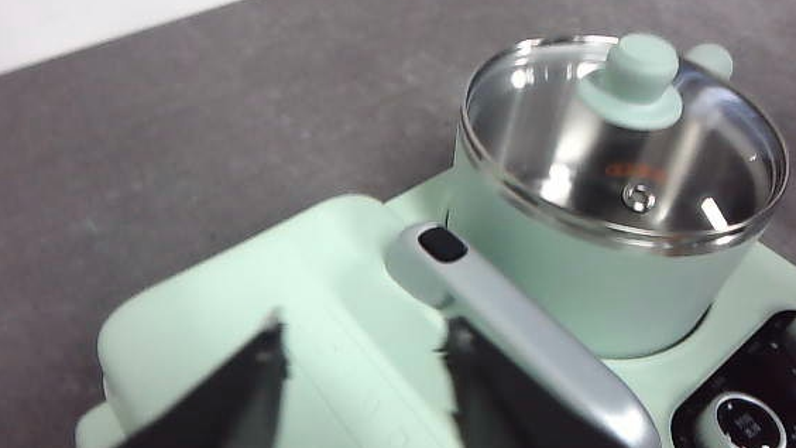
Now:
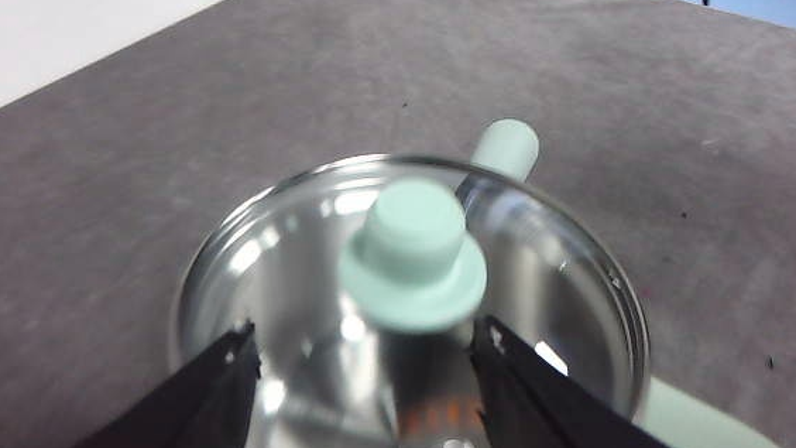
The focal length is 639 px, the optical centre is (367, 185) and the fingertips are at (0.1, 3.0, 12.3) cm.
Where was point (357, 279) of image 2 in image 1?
[593, 94]
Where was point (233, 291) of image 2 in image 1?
[500, 105]
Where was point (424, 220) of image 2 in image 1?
[652, 54]
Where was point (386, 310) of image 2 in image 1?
[610, 112]
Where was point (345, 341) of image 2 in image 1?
[559, 161]
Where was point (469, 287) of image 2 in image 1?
[668, 111]
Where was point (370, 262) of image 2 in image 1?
[603, 85]
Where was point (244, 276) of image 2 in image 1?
[509, 97]
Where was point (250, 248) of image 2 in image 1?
[516, 77]
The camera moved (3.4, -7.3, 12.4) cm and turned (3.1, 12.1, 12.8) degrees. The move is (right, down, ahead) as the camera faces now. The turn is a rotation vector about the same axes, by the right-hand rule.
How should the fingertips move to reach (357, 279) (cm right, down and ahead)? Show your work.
Match in image 1: (593, 94)
Lens distortion: small
Corrected for the turn = (593, 94) rotated by (-3.1, -12.1, -12.8) degrees = (429, 102)
Disparity in y = 102 − 279 = -177 px
Pixels from centre = 102 − 185 = -83 px
Depth = (focal length × move down − pixels from centre × move ahead) / disparity = (639 × (-7.3) − (-83) × 12.4) / (-177) = (-4664.7 − (-1029.2)) / (-177) = -3635.5 / (-177) = 20.5 cm
Right of the camera = (x − centre x) × depth / focal length = (357 − 367) × 20.5 / 639 = -0.3 cm
Down from the camera = (y − centre y) × depth / focal length = (279 − 185) × 20.5 / 639 = 3.0 cm
Offset = (right, down, depth) − fingertips = (-0.3, 3.0, 20.5) − (0.1, 3.0, 12.3) = (-0.4, 0.0, 8.2) cm
Between the fingers? no
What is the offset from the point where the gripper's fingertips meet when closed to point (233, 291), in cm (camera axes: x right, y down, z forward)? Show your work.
Match in image 1: (500, 105)
Lens distortion: small
Corrected for the turn = (500, 105) rotated by (-3.1, -12.1, -12.8) degrees = (347, 129)
Disparity in y = 129 − 291 = -162 px
Pixels from centre = 129 − 185 = -56 px
Depth = (focal length × move down − pixels from centre × move ahead) / disparity = (639 × (-7.3) − (-56) × 12.4) / (-162) = (-4664.7 − (-694.4)) / (-162) = -3970.3 / (-162) = 24.5 cm
Right of the camera = (x − centre x) × depth / focal length = (233 − 367) × 24.5 / 639 = -5.1 cm
Down from the camera = (y − centre y) × depth / focal length = (291 − 185) × 24.5 / 639 = 4.1 cm
Offset = (right, down, depth) − fingertips = (-5.1, 4.1, 24.5) − (0.1, 3.0, 12.3) = (-5.2, 1.1, 12.2) cm
Between the fingers? no
